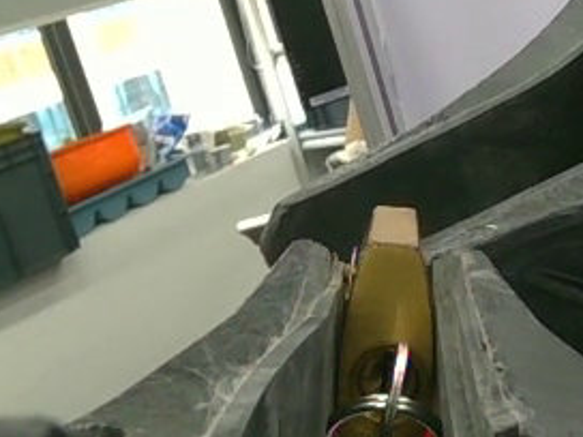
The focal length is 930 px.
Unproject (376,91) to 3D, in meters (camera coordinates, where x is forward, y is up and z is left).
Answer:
(0.852, 0.119, -0.080)

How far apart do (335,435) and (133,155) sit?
8.754 ft

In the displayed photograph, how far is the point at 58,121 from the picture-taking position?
2.858m

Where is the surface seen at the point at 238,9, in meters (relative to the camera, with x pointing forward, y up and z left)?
(3.298, 0.749, 0.180)

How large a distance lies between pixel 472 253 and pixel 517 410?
51mm

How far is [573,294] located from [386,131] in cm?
70.4

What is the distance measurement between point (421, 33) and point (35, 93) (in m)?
2.179

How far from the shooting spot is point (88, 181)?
8.636ft

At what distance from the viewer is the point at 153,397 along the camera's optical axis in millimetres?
85

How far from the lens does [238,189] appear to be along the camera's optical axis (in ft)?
9.770

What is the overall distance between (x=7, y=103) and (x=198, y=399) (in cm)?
280.5

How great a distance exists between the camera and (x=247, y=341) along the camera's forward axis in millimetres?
99

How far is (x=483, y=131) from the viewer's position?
0.194 meters

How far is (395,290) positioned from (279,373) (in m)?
0.039

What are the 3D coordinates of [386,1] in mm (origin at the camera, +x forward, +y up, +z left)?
(829, 199, -88)

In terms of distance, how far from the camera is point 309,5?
0.969 meters

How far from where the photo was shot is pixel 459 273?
12.1 cm

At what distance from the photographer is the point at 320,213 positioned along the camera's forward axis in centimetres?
18.8
